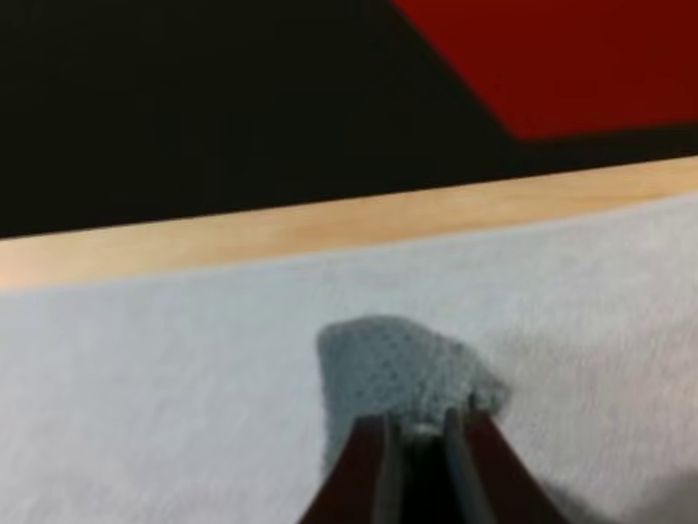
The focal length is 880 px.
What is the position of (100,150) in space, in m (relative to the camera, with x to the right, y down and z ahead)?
(-0.174, -0.079, 0.634)

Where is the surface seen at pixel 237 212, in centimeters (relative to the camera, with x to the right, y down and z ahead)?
(-7.0, -3.1, 56.0)

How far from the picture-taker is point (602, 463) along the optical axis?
402 mm

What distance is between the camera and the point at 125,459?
1.574ft

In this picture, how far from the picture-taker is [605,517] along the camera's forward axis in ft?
1.273

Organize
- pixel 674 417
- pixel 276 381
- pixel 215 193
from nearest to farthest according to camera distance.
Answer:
pixel 674 417, pixel 276 381, pixel 215 193

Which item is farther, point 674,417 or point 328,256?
point 328,256

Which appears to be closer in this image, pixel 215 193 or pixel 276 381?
pixel 276 381

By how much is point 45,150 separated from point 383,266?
29.3 cm

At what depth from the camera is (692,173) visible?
472mm

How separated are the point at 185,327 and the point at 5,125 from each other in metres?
0.263

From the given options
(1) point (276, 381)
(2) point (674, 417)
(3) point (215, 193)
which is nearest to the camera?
(2) point (674, 417)

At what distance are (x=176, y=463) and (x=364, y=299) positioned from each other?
133mm

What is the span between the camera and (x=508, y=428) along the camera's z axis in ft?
1.393

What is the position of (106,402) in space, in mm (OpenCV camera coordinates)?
(-136, 80, 503)

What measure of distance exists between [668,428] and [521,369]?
0.074 metres

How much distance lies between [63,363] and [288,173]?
0.593 ft

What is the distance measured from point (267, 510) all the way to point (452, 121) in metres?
0.268

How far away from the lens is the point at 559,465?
407 millimetres

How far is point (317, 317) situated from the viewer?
491 mm

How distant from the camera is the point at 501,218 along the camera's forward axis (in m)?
0.492

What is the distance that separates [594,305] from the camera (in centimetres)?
44.6
